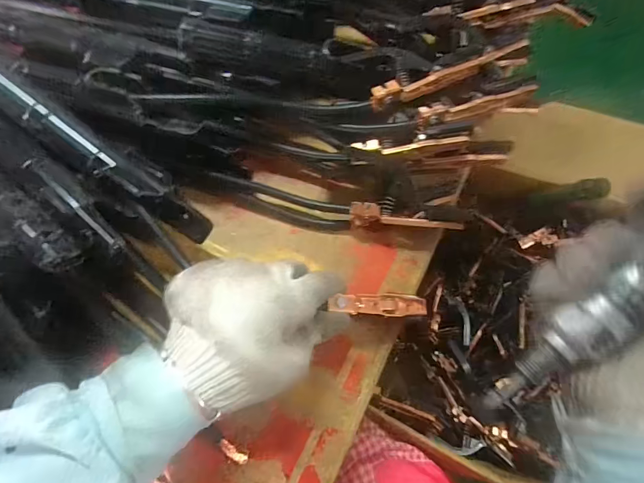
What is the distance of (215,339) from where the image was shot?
210 mm

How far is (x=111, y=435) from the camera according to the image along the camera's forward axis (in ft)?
0.623

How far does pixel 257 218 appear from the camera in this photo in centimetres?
34.3

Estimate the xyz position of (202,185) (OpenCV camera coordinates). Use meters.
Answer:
(-0.105, -0.050, 0.336)

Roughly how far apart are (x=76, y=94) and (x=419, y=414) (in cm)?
47.8

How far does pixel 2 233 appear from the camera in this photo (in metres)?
0.233

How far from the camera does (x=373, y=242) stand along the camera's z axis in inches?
13.24

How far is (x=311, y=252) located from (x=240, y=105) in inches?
5.65

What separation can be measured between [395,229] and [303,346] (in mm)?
146

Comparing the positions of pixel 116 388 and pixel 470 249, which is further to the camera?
pixel 470 249

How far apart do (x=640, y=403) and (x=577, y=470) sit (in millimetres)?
67

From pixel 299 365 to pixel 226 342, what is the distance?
0.171 ft

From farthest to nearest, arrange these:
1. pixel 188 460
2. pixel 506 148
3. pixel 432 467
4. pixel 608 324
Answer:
pixel 432 467
pixel 506 148
pixel 188 460
pixel 608 324

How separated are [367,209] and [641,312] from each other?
19.0 cm

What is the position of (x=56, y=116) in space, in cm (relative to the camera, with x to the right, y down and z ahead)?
(-18.7, -8.8, 26.7)

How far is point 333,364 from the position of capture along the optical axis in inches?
12.11

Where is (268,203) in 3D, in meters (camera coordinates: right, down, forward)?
(-0.049, -0.035, 0.345)

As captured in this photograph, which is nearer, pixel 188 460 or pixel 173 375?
pixel 173 375

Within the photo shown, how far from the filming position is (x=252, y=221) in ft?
1.124

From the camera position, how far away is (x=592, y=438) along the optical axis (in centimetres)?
24.5

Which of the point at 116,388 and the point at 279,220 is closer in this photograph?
the point at 116,388

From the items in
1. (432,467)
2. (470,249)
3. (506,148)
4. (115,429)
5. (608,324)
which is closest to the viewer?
(115,429)

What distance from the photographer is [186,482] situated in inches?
10.92
